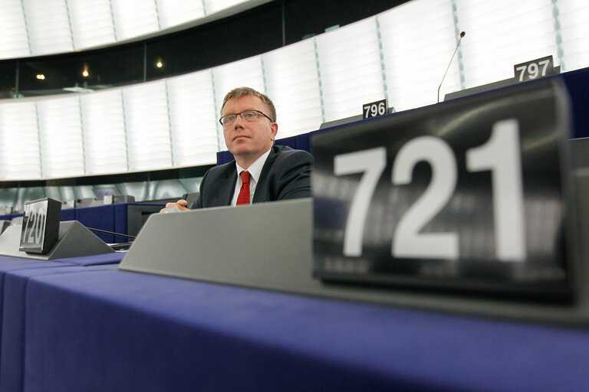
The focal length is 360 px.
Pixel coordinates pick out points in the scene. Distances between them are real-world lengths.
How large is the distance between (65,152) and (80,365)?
751 cm

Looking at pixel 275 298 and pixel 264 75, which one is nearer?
pixel 275 298

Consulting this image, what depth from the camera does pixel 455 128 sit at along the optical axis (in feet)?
0.80

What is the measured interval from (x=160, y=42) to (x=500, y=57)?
5330mm

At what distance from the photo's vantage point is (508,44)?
374 cm

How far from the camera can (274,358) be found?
21 cm

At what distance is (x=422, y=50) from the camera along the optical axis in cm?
429

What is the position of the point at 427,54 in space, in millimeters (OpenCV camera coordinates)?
(1589, -1690, 4262)

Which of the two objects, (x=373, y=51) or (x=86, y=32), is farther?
(x=86, y=32)

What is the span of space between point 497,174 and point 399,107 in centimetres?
455

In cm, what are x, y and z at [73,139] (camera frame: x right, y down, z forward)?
(-410, -104, 661)

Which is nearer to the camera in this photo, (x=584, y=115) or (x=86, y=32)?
(x=584, y=115)

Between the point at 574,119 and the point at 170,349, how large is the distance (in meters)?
2.23

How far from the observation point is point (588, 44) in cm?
335

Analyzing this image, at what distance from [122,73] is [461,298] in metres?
7.39

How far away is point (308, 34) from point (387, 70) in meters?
1.45

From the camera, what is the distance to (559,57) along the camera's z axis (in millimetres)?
3502

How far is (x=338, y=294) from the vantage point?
293 mm

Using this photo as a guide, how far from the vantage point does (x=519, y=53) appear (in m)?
3.66

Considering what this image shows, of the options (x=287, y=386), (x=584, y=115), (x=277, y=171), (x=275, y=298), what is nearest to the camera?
(x=287, y=386)

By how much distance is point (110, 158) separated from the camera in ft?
21.0

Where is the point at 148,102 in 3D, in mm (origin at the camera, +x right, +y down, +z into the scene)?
(-2549, -1639, 6227)

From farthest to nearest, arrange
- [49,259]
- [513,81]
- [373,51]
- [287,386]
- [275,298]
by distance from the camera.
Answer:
[373,51] > [513,81] > [49,259] > [275,298] > [287,386]
